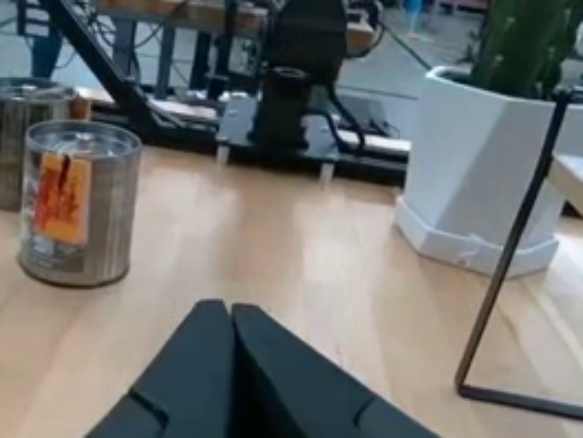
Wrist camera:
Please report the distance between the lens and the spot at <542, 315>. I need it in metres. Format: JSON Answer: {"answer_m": 0.555}
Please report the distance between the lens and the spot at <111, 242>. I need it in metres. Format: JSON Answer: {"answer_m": 0.449}
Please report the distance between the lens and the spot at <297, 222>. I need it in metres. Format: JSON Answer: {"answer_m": 0.630}
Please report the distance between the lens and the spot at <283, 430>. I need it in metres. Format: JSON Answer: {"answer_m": 0.075}
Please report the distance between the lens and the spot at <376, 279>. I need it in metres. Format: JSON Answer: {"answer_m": 0.555}
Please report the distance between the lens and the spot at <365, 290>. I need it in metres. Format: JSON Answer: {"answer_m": 0.535}
